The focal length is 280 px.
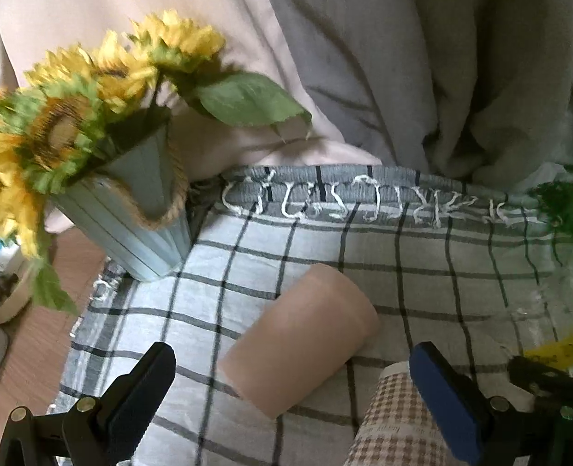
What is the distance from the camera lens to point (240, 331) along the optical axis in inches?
9.75

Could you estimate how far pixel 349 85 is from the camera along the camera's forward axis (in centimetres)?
31.0

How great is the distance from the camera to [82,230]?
0.23m

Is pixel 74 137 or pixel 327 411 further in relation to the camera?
pixel 327 411

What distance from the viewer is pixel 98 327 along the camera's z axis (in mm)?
262

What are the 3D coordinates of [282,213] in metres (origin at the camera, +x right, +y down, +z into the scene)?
(-0.006, -0.025, 0.356)

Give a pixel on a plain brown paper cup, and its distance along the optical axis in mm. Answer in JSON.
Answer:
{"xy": [301, 343], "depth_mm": 173}

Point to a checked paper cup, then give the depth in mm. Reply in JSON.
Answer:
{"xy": [393, 445], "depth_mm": 111}

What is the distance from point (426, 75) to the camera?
229 millimetres

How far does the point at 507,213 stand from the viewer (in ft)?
0.97

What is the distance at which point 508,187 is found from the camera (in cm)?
27.8

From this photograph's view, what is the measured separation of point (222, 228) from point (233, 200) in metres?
0.04

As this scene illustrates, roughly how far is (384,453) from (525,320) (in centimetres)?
22.2

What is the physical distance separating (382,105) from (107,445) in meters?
0.34

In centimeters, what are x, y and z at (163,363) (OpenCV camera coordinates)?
(-4.6, 4.7, 8.9)

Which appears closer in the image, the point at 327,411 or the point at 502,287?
the point at 327,411

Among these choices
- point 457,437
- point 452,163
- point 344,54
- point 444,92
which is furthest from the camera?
point 452,163

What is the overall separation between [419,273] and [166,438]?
0.947ft

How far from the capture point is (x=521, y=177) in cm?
25.5
